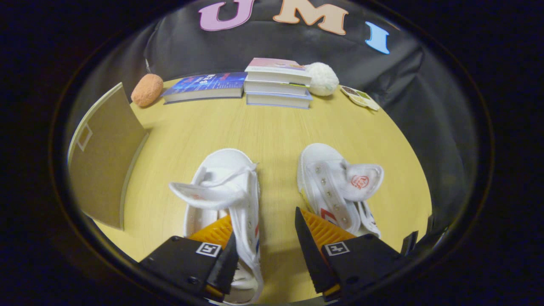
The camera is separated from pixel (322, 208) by 15 centimetres.
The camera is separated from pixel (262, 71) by 27 centimetres.
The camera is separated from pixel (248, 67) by 29 centimetres.
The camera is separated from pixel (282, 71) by 28 centimetres.
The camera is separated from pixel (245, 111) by 31 centimetres.
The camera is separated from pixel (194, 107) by 30 centimetres.
